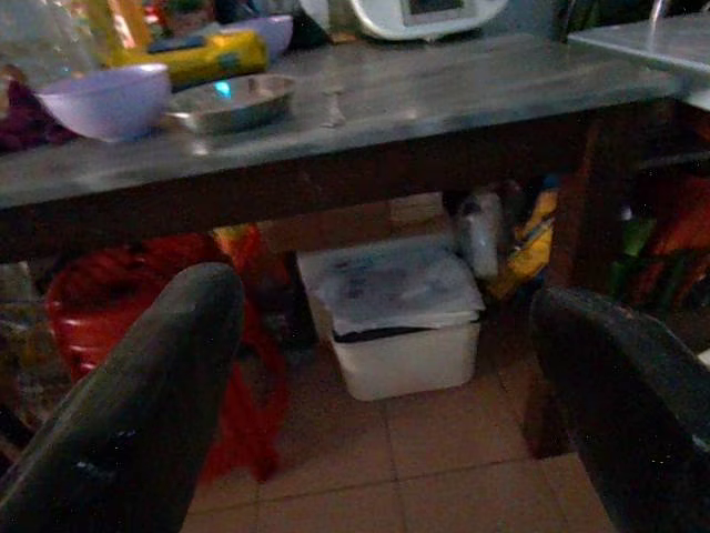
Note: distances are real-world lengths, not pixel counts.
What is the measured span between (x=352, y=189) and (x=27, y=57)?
83.3 centimetres

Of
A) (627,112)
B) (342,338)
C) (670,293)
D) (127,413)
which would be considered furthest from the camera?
(670,293)

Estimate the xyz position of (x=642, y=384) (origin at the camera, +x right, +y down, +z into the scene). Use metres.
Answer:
(0.042, 0.017, 0.065)

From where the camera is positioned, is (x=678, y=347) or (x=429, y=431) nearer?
(x=678, y=347)

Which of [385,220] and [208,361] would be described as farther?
[385,220]

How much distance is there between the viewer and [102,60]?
0.915 meters

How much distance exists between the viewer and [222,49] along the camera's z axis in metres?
0.694

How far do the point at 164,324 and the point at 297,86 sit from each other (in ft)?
2.013

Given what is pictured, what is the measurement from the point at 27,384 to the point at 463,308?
3.210 ft

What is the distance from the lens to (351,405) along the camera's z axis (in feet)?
3.440

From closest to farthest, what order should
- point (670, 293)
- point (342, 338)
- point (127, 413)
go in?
point (127, 413)
point (342, 338)
point (670, 293)

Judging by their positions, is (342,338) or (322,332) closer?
(342,338)

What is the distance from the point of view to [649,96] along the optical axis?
1.457 ft

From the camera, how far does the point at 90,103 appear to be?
465mm

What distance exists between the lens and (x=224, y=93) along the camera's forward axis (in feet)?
1.850

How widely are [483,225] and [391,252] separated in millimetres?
213

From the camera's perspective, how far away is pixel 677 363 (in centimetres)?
6.6

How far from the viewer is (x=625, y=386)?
0.070 meters

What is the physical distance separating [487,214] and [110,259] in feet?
2.513

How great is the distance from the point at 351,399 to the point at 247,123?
2.486 ft

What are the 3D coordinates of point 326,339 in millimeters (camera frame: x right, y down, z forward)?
(-85, 196, 1194)

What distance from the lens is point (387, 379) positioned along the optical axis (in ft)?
3.316

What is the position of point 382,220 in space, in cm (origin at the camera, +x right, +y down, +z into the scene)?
(5.4, -10.3, 103.6)
